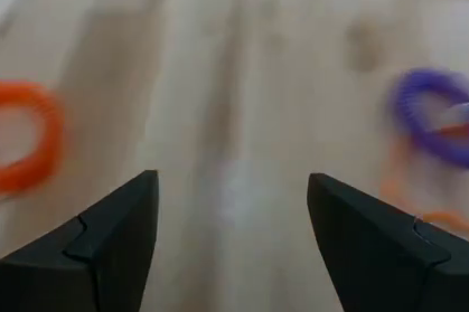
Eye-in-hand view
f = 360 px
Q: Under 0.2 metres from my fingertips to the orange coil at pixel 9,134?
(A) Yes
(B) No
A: A
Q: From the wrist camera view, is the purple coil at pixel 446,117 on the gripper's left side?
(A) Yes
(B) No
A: B
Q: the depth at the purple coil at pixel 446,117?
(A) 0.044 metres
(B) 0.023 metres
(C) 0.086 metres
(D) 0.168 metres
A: D
